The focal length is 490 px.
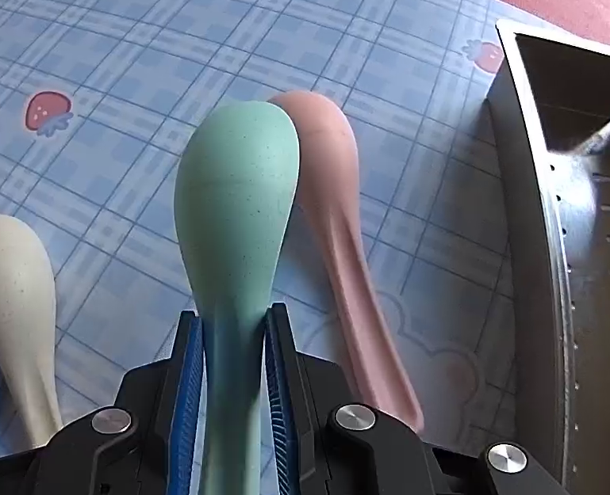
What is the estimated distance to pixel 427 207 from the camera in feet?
0.627

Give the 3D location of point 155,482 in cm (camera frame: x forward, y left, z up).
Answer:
(6.4, 2.1, -3.5)

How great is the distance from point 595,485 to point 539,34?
18.4 cm

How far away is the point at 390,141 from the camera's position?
7.98 inches

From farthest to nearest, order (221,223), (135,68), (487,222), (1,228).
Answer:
(135,68)
(487,222)
(1,228)
(221,223)

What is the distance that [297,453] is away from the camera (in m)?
0.072

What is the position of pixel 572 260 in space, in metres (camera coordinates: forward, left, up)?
(0.184, -0.112, -0.007)

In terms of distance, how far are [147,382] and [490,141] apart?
180mm

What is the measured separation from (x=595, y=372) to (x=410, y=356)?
7.9 cm

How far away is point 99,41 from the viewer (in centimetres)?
22.0

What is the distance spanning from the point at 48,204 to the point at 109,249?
3.6 cm

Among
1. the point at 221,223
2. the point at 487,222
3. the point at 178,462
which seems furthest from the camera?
the point at 487,222

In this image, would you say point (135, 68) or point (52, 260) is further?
point (135, 68)

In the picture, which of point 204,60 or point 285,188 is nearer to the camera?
point 285,188

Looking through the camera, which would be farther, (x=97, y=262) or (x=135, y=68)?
(x=135, y=68)

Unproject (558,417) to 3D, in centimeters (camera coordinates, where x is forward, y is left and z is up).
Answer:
(12.4, -7.6, -5.0)

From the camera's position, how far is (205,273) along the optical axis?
0.118 metres

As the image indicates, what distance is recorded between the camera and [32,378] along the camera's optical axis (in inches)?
5.53

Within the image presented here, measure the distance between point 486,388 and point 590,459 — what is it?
0.183 feet

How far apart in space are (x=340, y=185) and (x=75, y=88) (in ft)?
0.446

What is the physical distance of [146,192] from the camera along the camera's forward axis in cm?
18.6

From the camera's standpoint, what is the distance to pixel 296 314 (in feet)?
0.559

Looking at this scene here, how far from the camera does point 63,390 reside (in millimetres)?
153
